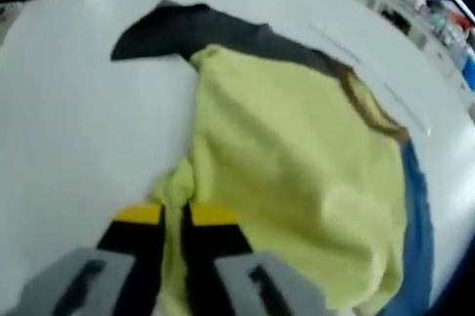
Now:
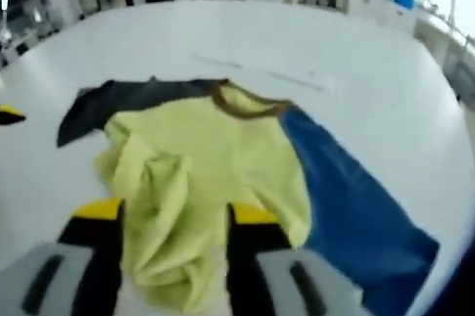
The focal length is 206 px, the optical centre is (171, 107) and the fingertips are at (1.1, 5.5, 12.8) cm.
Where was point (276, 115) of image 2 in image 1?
[397, 141]
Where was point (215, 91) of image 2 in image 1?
[343, 77]
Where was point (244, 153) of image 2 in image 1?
[370, 171]
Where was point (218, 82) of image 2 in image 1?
[344, 68]
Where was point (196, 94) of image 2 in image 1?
[321, 69]
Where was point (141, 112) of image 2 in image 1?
[250, 58]
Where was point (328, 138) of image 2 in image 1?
[425, 191]
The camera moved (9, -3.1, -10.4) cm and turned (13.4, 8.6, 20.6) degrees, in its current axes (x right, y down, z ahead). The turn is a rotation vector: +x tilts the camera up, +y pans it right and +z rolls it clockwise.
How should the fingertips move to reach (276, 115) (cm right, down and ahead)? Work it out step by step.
In image 1: (397, 141)
Lens distortion: too large to triangulate
Estimated depth ≈ 25.8 cm
Right of the camera ≈ 14.6 cm
Down from the camera ≈ 1.2 cm
From the fingertips = (right, down, depth) - fingertips = (14.6, 1.2, 25.8) - (1.1, 5.5, 12.8) = (13.5, -4.3, 13.0) cm
Would closing now pinch that exact spot? no
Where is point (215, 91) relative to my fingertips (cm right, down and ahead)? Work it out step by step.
In image 1: (343, 77)
Lens distortion: too large to triangulate
Estimated depth ≈ 33.3 cm
Right of the camera ≈ 7.4 cm
Down from the camera ≈ -2.7 cm
From the fingertips = (right, down, depth) - fingertips = (7.4, -2.7, 33.3) - (1.1, 5.5, 12.8) = (6.3, -8.2, 20.5) cm
Would closing now pinch that exact spot? no
